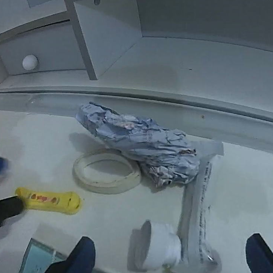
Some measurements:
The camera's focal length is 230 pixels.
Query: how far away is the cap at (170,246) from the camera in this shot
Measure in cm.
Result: 12 cm.
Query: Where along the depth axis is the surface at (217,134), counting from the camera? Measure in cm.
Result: 20 cm.
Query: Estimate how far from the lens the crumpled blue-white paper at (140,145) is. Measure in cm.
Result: 15 cm.
